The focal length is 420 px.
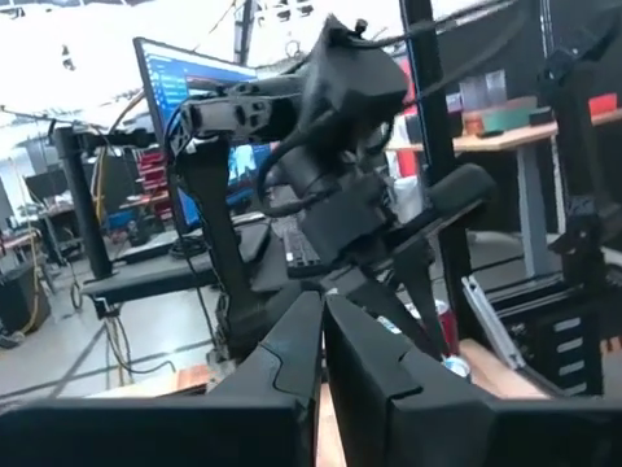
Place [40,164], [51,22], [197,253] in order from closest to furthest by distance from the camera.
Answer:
[197,253], [51,22], [40,164]

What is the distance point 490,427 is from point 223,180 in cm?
58.9

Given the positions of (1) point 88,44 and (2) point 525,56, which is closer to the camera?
(2) point 525,56

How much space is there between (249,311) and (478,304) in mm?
358

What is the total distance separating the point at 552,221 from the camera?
8.170ft

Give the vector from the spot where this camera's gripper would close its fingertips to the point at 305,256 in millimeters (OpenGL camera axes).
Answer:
(-20, -36, -936)

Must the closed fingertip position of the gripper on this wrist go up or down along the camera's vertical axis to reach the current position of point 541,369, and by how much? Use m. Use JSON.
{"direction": "down", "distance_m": 0.214}

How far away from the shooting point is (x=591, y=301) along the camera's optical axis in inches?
29.49

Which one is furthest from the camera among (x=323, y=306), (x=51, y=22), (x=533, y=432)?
(x=51, y=22)

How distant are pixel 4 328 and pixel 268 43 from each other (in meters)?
3.873

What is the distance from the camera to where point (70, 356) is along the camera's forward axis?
3.054 meters

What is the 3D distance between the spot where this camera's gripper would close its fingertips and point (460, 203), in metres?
0.212

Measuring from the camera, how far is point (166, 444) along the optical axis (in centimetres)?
3.4

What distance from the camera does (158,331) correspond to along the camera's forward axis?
10.169 ft

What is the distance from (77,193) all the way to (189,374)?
1.901 ft

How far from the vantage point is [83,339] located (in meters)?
3.345

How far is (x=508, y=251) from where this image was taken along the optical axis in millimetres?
3286

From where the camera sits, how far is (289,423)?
0.112ft

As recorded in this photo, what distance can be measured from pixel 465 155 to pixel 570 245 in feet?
7.510

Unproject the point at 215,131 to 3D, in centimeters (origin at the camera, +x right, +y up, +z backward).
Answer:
(-11.2, 11.8, -48.3)

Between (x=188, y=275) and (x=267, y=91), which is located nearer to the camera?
(x=267, y=91)

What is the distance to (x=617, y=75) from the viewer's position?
2.447m

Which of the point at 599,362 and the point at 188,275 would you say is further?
the point at 188,275

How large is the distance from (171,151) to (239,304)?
0.243m

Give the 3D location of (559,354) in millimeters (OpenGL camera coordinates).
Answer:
(425, -209, -744)

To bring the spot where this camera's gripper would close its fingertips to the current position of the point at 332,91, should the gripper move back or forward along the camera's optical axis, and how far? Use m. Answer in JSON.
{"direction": "forward", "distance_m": 0.177}

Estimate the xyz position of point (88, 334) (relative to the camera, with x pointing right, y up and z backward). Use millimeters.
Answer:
(-1885, -851, -3414)
